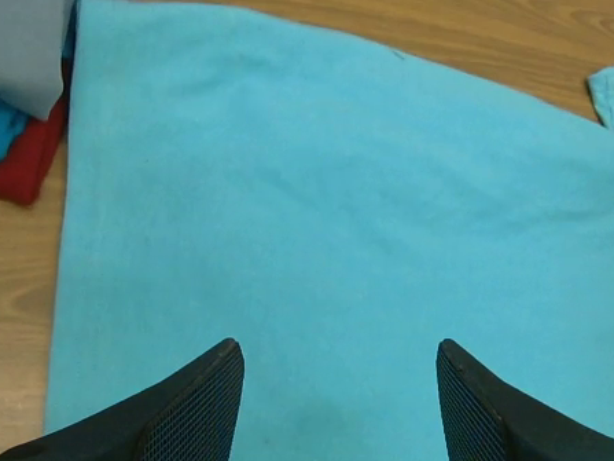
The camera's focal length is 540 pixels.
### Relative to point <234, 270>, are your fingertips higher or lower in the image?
lower

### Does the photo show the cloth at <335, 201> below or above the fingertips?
above

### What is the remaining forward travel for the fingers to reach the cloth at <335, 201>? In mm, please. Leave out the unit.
149

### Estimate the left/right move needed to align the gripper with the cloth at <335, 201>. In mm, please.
left 7

